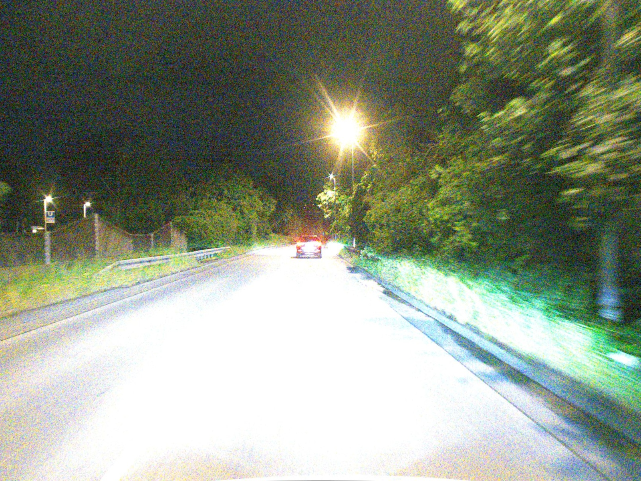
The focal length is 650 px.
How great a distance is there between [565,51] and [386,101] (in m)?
30.7

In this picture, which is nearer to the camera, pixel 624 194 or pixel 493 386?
pixel 624 194

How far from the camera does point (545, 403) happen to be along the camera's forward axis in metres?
6.15

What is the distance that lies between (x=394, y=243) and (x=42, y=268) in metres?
9.26

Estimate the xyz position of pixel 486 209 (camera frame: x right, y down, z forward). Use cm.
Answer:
(232, -42, 903)

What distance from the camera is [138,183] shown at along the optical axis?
149 ft

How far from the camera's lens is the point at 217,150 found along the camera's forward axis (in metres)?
66.8

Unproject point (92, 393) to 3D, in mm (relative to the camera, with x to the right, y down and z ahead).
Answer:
(-2274, 1452, 6442)

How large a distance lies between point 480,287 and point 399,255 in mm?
7801

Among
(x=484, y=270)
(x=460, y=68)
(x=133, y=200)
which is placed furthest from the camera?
(x=133, y=200)

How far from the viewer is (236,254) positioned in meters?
47.1

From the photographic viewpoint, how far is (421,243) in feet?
60.7

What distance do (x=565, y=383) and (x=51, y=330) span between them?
26.9 feet

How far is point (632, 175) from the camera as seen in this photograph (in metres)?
5.27

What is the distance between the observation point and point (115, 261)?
1974 cm

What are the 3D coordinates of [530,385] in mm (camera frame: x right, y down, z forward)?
(2214, 1453, 6847)

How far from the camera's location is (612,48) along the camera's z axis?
681 centimetres

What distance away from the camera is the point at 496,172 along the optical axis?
25.9ft

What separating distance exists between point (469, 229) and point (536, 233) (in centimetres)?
500

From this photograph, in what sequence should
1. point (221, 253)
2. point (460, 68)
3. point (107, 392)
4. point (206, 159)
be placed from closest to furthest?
point (107, 392)
point (460, 68)
point (221, 253)
point (206, 159)

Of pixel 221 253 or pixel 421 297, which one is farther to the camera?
pixel 221 253

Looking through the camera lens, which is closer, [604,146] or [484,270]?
[604,146]

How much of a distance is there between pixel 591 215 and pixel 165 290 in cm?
1483
